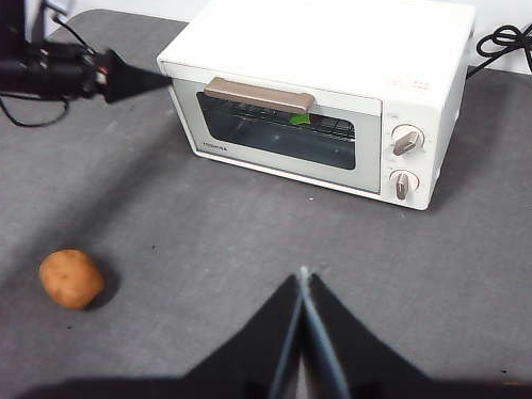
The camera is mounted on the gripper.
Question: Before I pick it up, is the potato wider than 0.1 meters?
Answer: no

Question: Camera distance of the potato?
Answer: 0.584 meters

